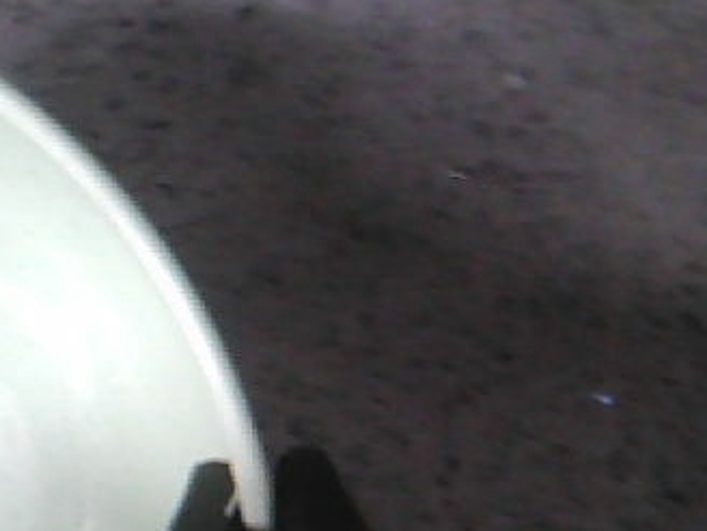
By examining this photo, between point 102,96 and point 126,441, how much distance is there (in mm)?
94

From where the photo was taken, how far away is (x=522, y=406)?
0.662 feet

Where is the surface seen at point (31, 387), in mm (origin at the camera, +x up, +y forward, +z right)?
(-16, 138, -43)

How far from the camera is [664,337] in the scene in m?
0.201

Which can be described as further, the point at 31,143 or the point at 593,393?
the point at 593,393

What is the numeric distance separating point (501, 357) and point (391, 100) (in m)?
0.053

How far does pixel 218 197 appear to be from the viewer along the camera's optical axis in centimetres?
20.5

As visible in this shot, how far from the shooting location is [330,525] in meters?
0.096

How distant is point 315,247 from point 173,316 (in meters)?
0.091

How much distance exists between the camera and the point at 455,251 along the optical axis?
20.3 cm

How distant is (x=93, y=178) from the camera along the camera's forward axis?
0.350 feet

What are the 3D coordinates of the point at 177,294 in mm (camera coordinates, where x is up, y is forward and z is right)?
(-3, 104, -17)

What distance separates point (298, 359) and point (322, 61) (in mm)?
58

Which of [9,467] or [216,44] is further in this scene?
[216,44]

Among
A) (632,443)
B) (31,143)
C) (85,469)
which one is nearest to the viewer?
(31,143)

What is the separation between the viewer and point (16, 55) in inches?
8.16

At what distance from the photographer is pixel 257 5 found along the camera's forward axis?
206 mm

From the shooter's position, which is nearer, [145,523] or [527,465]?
[145,523]

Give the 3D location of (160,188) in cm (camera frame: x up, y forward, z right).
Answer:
(1.5, 20.6, -3.8)

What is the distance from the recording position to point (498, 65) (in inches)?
8.02

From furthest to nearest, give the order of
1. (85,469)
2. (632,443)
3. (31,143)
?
(632,443) → (85,469) → (31,143)

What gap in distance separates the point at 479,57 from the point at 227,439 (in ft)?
0.392

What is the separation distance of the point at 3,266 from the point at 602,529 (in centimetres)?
12.3
